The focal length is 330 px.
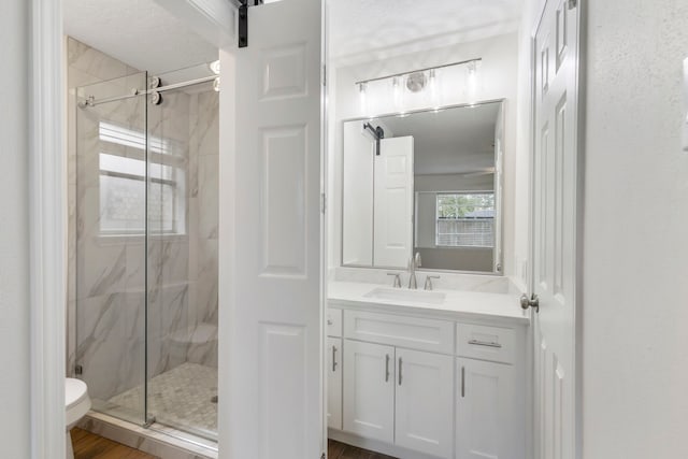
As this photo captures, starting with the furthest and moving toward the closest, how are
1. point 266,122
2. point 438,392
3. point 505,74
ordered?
point 505,74 → point 438,392 → point 266,122

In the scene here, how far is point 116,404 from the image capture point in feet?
7.39

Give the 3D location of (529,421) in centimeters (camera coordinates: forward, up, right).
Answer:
(156, -91, 88)

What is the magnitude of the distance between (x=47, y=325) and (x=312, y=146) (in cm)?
101

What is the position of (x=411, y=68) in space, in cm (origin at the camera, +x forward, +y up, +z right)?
(235, 115, 48)

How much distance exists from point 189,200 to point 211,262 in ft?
1.84

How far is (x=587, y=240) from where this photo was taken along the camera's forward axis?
0.81m

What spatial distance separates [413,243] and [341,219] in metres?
0.61

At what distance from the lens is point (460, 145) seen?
7.43 feet

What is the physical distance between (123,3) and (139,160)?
3.39 ft

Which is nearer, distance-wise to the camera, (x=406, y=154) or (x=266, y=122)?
(x=266, y=122)

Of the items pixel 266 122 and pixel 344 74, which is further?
pixel 344 74

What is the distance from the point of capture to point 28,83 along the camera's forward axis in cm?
75

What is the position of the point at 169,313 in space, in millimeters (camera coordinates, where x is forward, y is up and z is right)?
(2688, -687, -1431)

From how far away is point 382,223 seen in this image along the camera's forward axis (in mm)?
2482

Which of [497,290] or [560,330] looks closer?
[560,330]

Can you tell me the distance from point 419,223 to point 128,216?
7.16 feet

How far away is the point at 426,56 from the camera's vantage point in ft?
7.57

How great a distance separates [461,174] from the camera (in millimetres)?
2260

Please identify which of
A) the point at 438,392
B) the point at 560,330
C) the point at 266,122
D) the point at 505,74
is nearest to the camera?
the point at 560,330

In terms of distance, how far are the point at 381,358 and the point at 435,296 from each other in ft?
1.82

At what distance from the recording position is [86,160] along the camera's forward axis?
2367 millimetres

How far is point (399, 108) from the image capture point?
2400 millimetres
